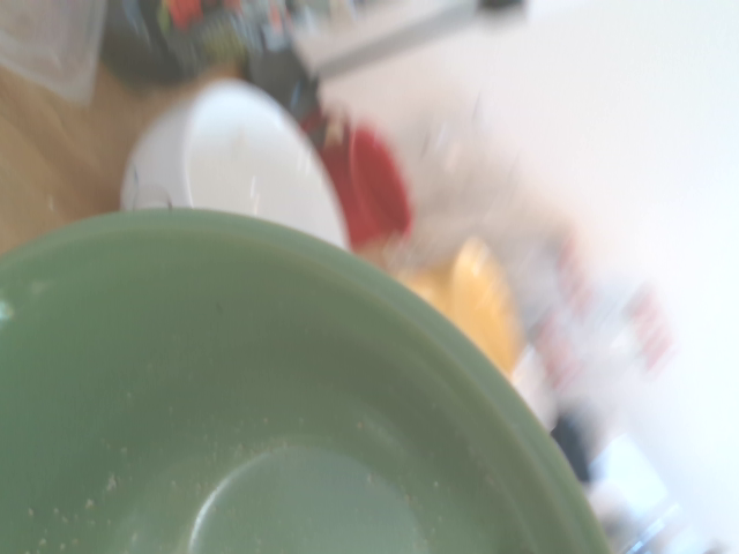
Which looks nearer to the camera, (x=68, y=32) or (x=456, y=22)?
(x=68, y=32)

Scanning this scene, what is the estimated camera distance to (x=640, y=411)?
0.69 m

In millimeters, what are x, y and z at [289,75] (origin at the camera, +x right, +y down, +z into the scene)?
(-60, -144, 517)

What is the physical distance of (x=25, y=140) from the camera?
1.007 ft

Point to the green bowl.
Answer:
(255, 439)

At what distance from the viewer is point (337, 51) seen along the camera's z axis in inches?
25.42

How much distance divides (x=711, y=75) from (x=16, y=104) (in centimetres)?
51.0

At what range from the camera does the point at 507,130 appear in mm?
628

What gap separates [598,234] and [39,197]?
0.48 m

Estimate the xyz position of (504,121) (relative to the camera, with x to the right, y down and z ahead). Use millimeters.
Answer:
(118, -133, 626)

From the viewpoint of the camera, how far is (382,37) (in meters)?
0.63

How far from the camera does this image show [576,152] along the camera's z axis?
619mm

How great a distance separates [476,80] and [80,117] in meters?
0.38

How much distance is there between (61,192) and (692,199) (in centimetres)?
50.5

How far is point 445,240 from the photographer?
679 millimetres

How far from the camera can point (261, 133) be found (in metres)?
0.38

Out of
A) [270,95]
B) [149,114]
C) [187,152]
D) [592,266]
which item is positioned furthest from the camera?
[592,266]

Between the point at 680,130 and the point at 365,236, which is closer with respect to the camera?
the point at 365,236
